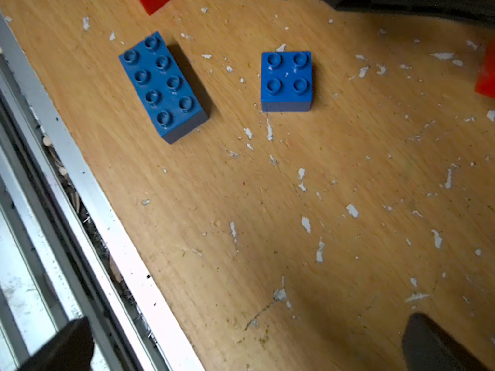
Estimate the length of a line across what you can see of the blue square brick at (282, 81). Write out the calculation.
Real size ≈ 3.1 cm
Endpoints: (261, 81), (313, 81)
Size in pixels = 313 - 261 = 52 px
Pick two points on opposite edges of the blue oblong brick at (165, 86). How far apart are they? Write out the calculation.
Real size ≈ 3.1 cm
Endpoints: (141, 101), (184, 76)
Size in pixels = √((184 - 141)² + (101 - 76)²) = 50 px
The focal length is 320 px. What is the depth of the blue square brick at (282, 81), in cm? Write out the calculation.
Distance = focal length · real size / size in pixels = 320 · 3.1 / 52 = 19.1 cm
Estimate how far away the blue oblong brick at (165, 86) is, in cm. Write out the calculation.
Distance = focal length · real size / size in pixels = 320 · 3.1 / 50 = 19.8 cm
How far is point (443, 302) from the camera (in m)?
0.183
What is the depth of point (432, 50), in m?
0.214
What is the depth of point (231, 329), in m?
0.193
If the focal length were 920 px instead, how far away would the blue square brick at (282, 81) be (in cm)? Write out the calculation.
Distance = focal length · real size / size in pixels = 920 · 3.1 / 52 = 54.8 cm
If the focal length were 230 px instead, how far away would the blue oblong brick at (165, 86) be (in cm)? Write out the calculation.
Distance = focal length · real size / size in pixels = 230 · 3.1 / 50 = 14.3 cm
